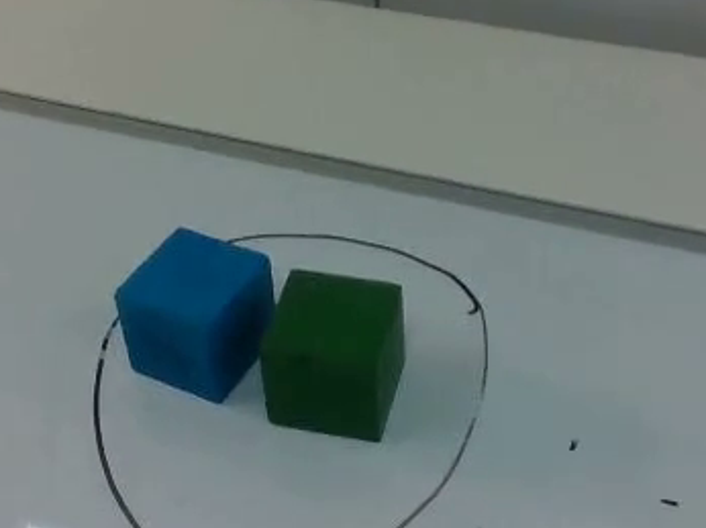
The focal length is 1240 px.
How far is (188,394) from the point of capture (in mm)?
547

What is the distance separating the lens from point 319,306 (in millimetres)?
509

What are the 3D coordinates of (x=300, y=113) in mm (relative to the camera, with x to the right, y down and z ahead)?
(-30, -87, 714)

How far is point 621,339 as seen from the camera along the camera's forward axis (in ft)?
1.85

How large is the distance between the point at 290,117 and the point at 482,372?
22.8 cm

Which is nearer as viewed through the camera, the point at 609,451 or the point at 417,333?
the point at 609,451

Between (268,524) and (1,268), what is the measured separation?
0.22 m

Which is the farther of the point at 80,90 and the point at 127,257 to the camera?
the point at 80,90

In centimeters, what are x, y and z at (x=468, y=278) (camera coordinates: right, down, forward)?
(5.5, 0.7, 59.9)

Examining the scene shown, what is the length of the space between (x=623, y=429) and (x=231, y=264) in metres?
0.18

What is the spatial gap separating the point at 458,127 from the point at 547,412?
0.22 m

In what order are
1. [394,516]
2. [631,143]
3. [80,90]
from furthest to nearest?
1. [80,90]
2. [631,143]
3. [394,516]

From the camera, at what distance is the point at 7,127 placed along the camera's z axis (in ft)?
2.34

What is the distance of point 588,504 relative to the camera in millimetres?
494

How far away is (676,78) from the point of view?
72.6 cm

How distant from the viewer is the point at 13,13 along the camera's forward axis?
81.6 centimetres

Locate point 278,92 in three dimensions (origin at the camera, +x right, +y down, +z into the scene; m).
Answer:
(-0.044, -0.101, 0.732)

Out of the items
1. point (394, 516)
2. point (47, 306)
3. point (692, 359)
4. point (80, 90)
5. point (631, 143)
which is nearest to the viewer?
point (394, 516)

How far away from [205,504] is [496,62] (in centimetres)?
35.9

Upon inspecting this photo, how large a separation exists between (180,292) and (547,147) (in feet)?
0.82

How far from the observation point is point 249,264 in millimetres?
533

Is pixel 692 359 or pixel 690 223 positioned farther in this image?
pixel 690 223

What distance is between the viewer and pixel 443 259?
60.9cm
